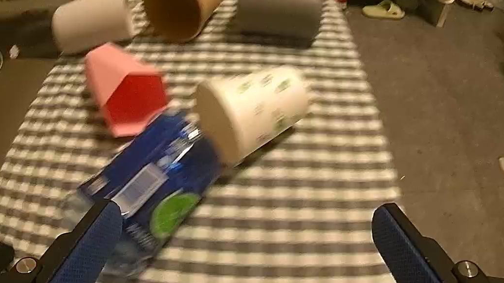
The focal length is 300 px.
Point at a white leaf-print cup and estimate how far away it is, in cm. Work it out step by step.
Location: (253, 115)
Edge pixels: (234, 76), (276, 137)
Size in pixels = sqrt((276 - 234)^2 + (137 - 76)^2) = 74 px
Physical size: about 5.9 cm
Depth = focal length * physical size / size in pixels = 300 * 5.9 / 74 = 23.9 cm
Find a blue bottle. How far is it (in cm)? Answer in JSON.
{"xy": [160, 183], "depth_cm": 17.7}
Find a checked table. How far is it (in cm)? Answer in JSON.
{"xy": [297, 227], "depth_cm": 22.0}
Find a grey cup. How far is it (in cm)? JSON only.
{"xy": [277, 12], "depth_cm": 33.4}
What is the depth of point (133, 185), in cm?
16.9
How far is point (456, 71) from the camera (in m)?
1.14
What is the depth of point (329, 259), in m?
0.20
